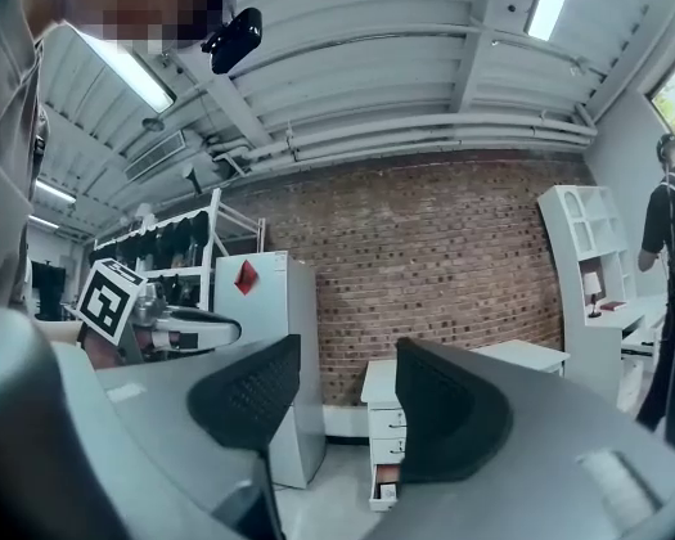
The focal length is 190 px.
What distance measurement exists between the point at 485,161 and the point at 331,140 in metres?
1.502

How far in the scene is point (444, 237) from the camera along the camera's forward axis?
1416 millimetres

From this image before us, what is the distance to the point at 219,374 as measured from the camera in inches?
2.16

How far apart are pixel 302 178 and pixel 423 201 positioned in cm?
118.6

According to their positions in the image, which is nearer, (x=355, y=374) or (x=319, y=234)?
(x=355, y=374)

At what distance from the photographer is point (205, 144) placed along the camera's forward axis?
1547mm

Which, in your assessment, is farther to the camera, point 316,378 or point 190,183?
point 190,183

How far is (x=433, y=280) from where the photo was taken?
1.399 metres

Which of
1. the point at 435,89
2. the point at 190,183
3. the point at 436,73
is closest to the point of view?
the point at 436,73

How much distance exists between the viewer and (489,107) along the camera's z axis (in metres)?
1.170

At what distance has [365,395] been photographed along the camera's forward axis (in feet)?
2.950

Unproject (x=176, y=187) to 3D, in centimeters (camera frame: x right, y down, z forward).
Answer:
(-199.5, -94.8, 189.3)

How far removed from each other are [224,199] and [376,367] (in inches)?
90.13

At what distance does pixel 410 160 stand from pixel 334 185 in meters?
0.768

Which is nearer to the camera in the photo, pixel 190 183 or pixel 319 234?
pixel 319 234

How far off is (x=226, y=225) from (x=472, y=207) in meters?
2.100

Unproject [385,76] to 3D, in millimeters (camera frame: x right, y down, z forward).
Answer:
(357, -1541, 1081)

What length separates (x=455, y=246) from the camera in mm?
1385

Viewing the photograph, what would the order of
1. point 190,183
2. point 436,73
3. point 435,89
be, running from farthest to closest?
point 190,183 > point 435,89 > point 436,73

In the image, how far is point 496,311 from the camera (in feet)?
4.079

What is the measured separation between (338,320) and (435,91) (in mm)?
2163

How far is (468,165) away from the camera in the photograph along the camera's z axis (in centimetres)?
142.7

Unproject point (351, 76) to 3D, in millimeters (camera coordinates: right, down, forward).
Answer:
(83, -1527, 1101)
